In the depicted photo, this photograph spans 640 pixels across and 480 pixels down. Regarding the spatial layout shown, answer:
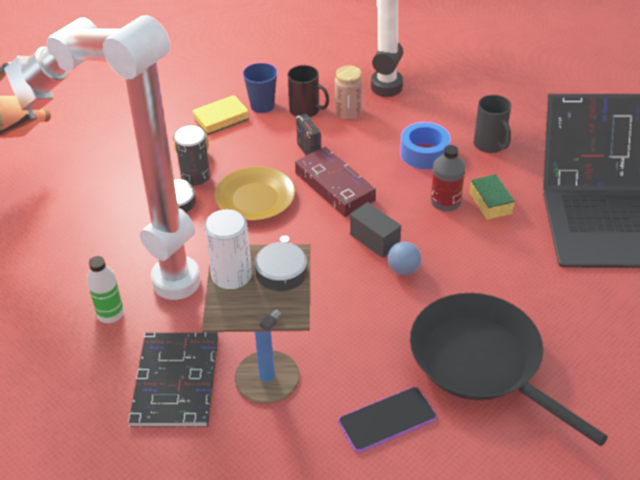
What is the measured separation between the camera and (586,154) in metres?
1.999

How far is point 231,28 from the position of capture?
2518 millimetres

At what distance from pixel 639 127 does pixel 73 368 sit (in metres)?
1.258

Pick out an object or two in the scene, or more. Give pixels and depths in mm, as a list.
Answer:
- pan (485, 352): 1718 mm
- sponge (491, 196): 1966 mm

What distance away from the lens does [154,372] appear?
1686mm

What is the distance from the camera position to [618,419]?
1615mm

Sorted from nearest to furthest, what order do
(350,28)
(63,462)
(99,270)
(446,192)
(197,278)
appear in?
(63,462), (99,270), (197,278), (446,192), (350,28)

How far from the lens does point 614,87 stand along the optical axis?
2.298 m

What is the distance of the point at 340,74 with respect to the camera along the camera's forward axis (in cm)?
215.5

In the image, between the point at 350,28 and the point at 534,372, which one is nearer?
the point at 534,372

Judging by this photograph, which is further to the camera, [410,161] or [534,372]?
[410,161]

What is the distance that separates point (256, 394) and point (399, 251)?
0.404 metres

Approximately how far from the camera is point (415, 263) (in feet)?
5.985

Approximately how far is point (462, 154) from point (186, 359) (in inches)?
32.30

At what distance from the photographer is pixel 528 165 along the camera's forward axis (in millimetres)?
2095

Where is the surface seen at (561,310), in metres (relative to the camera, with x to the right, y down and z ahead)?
(0.464, 0.136, 1.792)

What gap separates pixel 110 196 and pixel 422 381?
821 millimetres

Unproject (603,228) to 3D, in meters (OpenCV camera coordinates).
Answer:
(0.587, -0.024, 1.930)
